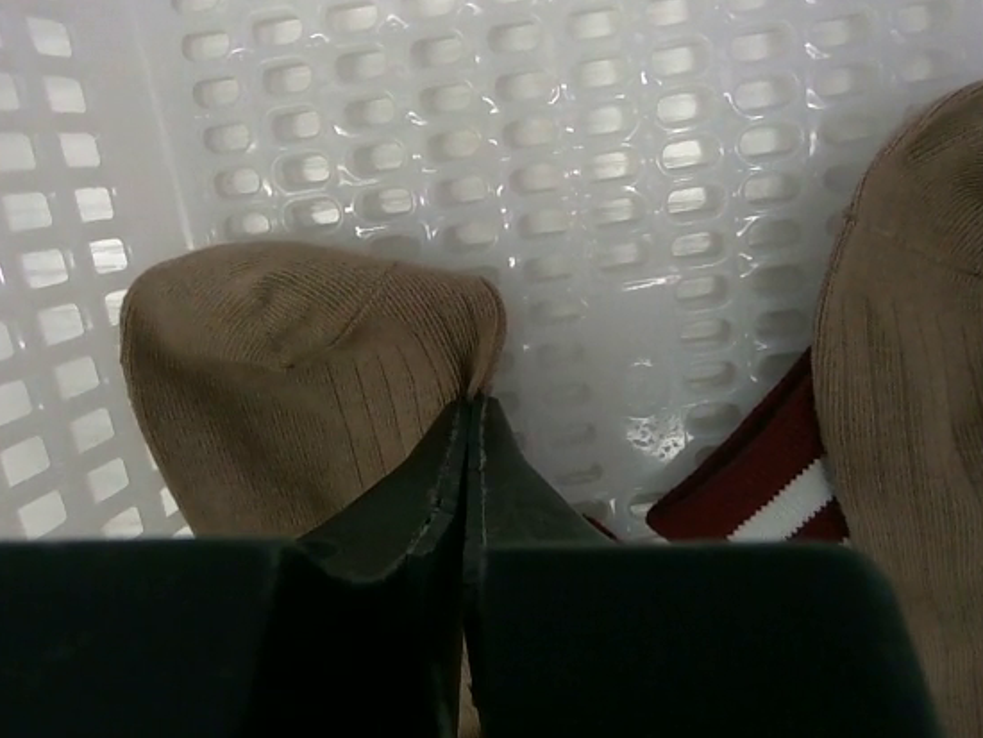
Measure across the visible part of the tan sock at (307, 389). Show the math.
Physical size ≈ 7.6 cm
Edge pixels: (128, 386), (474, 393)
Size in the image = √((474 − 128)² + (393 − 386)²) = 346 px
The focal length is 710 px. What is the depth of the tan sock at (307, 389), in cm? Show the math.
Distance = focal length × physical size / size in the image = 710 × 7.6 / 346 = 15.6 cm
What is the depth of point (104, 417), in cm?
17.2
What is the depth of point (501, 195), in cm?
15.4
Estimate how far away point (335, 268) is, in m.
0.146
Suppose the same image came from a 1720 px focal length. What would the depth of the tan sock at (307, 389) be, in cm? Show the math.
Distance = focal length × physical size / size in the image = 1720 × 7.6 / 346 = 37.8 cm
